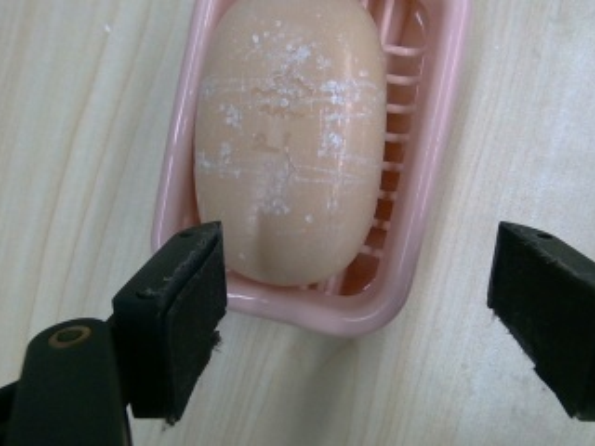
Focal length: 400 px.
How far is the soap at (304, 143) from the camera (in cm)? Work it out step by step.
Actual span ≈ 5.6 cm
Edge pixels: (194, 143), (382, 143)
Apparent span = 382 − 194 = 188 px
Depth = focal length × actual span ÷ apparent span = 400 × 5.6 ÷ 188 = 11.9 cm
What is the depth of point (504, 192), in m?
0.15
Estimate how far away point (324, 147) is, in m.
0.11
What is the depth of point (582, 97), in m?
0.14
